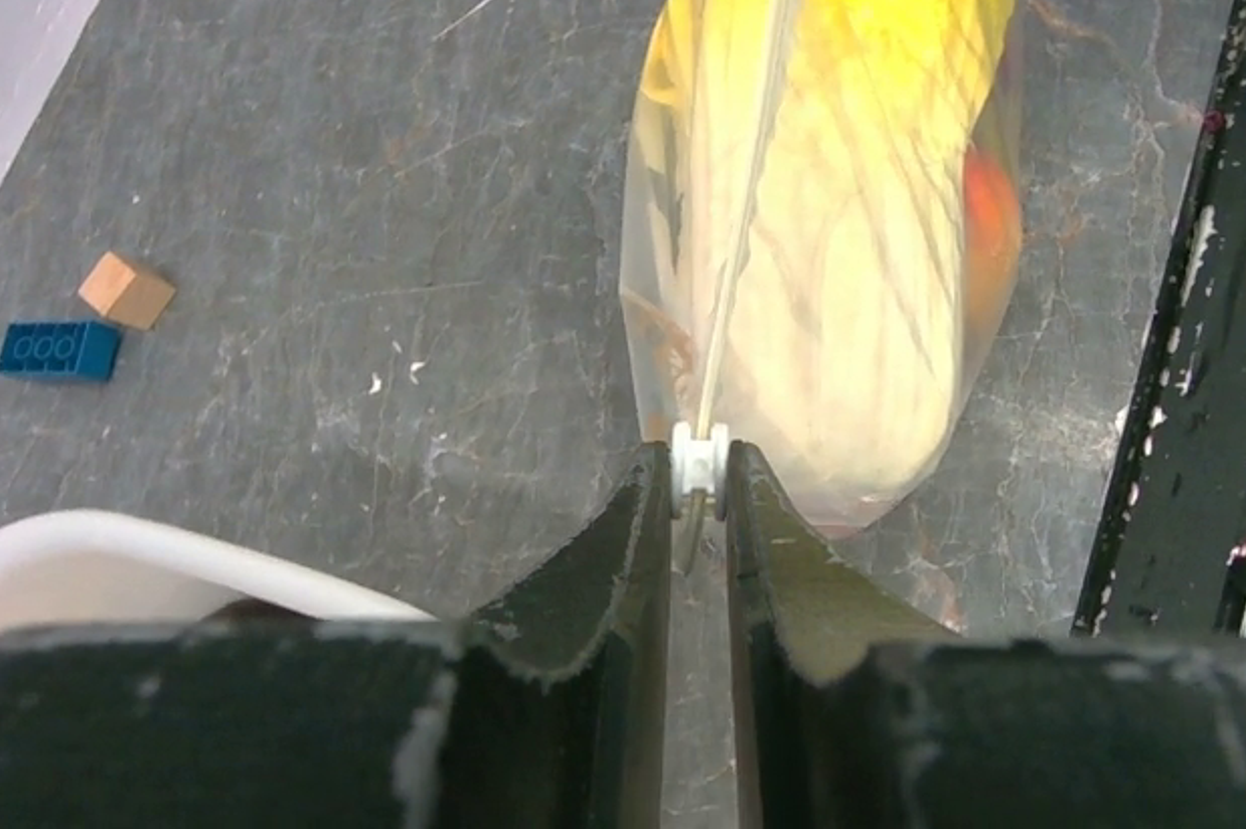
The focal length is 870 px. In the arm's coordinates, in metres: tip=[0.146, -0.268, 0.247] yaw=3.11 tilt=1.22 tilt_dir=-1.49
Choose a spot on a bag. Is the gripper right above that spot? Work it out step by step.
Bag: at (830, 328)
Where the gripper would land: (699, 459)
Error right in the image ~ 0.016 m
Error up in the image ~ 0.040 m
Image right, in the arm's axes = (cos(yaw), sin(yaw)) = (cos(3.11), sin(3.11)) = (-1.000, 0.032)
Image up, in the arm's axes = (-sin(yaw), cos(yaw)) = (-0.032, -1.000)
Move = error right * image right + error up * image up = 0.016 * (-1.000, 0.032) + 0.040 * (-0.032, -1.000) = (-0.017, -0.039) m
New position = tip + move = (0.146, -0.268) + (-0.017, -0.039) = (0.129, -0.307) m
Length of the move = sqrt((-0.017)**2 + (-0.039)**2) = 0.043 m
Lined up (within 0.02 m)? 0.043 >= 0.02, so no
